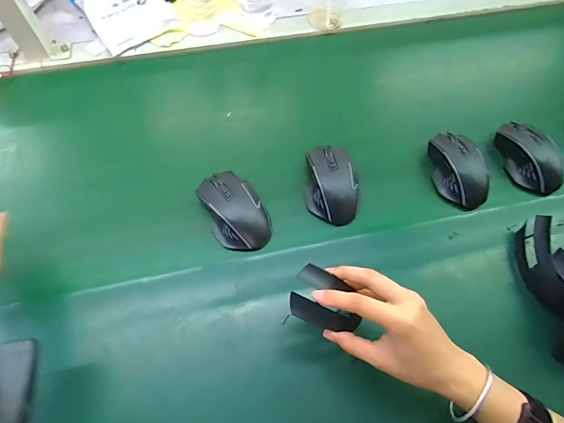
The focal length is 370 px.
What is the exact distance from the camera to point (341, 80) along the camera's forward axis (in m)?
0.779

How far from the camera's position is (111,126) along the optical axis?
2.589 ft

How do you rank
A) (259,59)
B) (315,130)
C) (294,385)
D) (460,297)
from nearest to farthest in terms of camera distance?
(294,385) → (460,297) → (259,59) → (315,130)

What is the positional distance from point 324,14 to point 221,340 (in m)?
0.593

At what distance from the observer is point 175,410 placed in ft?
1.268

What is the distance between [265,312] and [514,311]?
30.3 centimetres

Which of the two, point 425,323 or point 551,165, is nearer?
point 425,323

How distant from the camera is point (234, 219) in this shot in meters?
0.467

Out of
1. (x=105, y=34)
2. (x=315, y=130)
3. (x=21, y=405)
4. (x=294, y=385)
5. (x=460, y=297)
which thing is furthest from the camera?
(x=315, y=130)

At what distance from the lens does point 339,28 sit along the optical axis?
0.695 metres

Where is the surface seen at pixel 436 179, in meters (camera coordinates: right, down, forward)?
(0.219, -0.045, 0.529)

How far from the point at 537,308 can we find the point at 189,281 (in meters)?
0.416

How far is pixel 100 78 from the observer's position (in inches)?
28.64

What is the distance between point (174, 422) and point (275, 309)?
0.154 meters

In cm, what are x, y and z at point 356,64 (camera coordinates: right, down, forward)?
(14.7, -29.1, 74.1)

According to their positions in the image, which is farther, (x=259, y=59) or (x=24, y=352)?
(x=259, y=59)

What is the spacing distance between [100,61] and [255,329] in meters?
0.529

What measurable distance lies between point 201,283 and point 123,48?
1.453ft

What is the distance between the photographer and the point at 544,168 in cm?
52.1

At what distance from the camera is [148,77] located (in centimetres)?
76.6

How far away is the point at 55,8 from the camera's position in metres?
0.695

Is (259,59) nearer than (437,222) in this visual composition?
No

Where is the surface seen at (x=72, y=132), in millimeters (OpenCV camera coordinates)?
(-423, -159, 752)
